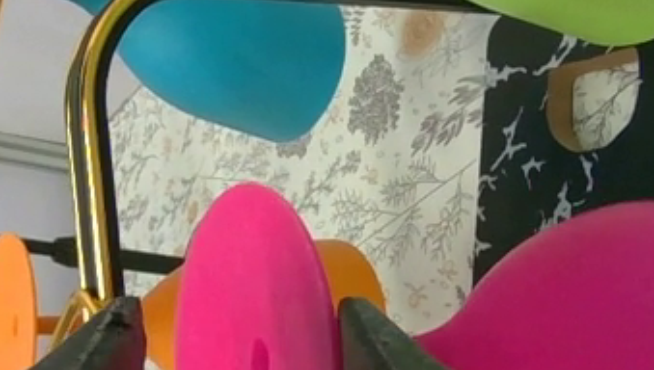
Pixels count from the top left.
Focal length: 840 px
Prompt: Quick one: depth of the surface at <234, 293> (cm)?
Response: 17.6 centimetres.

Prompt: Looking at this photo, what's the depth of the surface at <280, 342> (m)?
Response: 0.160 metres.

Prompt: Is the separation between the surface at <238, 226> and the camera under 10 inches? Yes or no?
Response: Yes.

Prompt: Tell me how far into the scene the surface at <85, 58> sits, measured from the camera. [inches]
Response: 10.0 inches.

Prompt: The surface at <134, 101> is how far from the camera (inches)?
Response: 37.8 inches.

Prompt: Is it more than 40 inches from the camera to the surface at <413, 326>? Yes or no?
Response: No.

